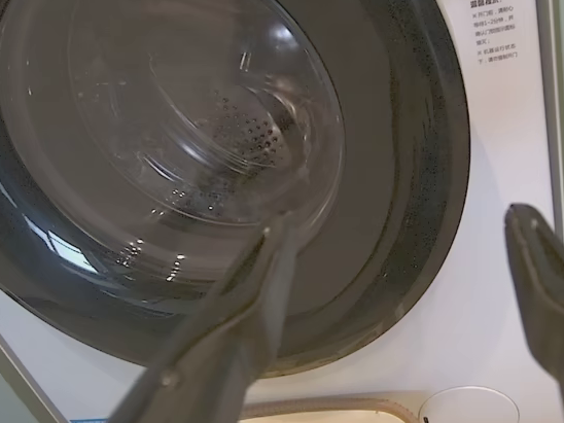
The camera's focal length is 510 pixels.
Estimate the camera's range to point (362, 174). (Unit: m) Number only. 0.384
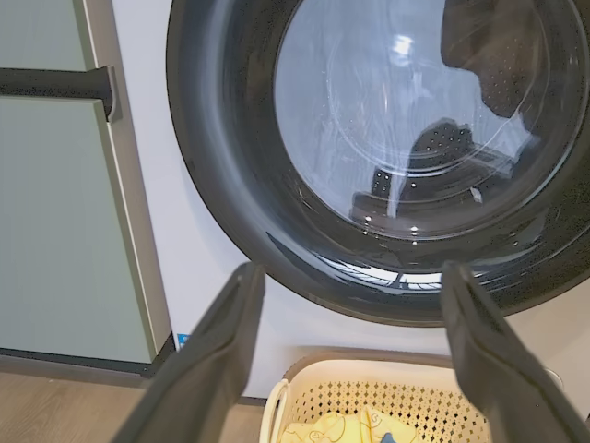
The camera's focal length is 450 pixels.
Estimate the camera's range to point (239, 120). (Unit: m) Number only. 0.446
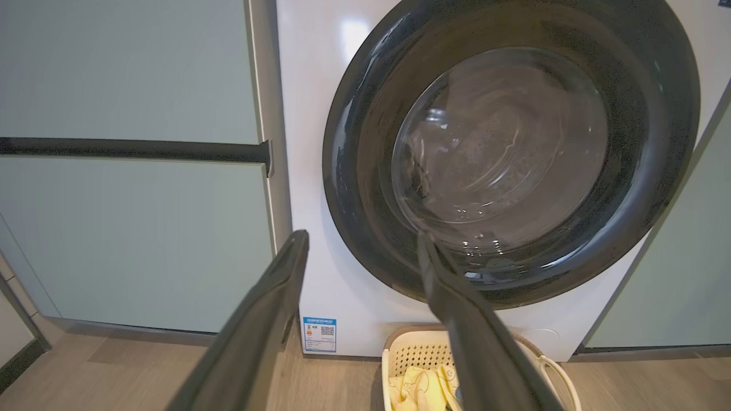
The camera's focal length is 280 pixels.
Estimate the camera's range to point (65, 124). (Unit: m) Number only. 0.383
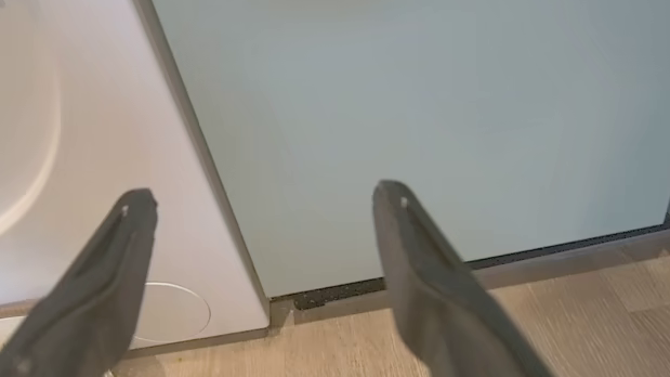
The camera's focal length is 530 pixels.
Estimate the camera's range to point (141, 145). (Unit: m) Number only. 0.427
